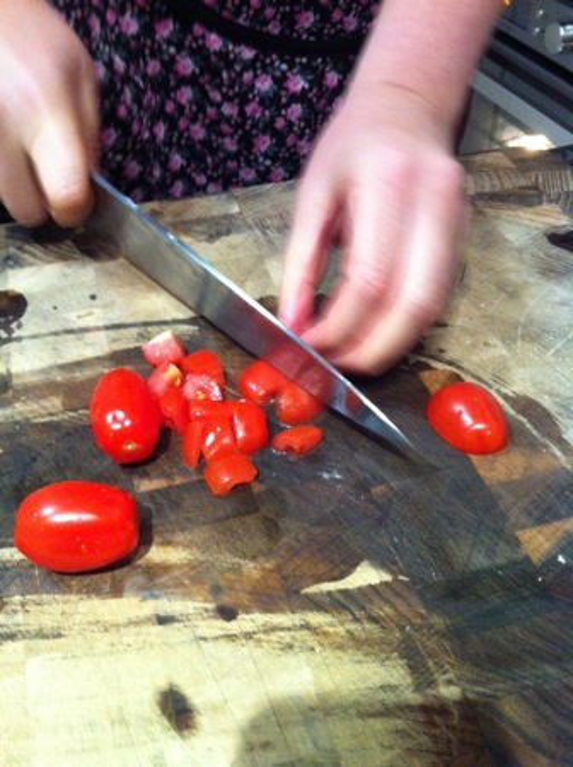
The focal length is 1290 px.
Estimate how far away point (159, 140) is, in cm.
67.0
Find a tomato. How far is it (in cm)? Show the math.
Position in the image: (77, 525)
Opposite edges: (14, 530), (138, 522)
Size in pixels = √((138 − 14)² + (530 − 522)²) = 124 px
Actual size ≈ 4.8 cm
Depth = focal length × actual size ÷ size in pixels = 1290 × 4.8 ÷ 124 = 49.9 cm
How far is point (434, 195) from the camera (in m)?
0.491
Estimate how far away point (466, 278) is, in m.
0.617
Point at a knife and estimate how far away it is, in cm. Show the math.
Position in the image: (229, 309)
Opposite edges: (92, 176), (410, 449)
Size in pixels = √((410 − 92)² + (449 − 176)²) = 419 px
Actual size ≈ 18.1 cm
Depth = focal length × actual size ÷ size in pixels = 1290 × 18.1 ÷ 419 = 55.7 cm
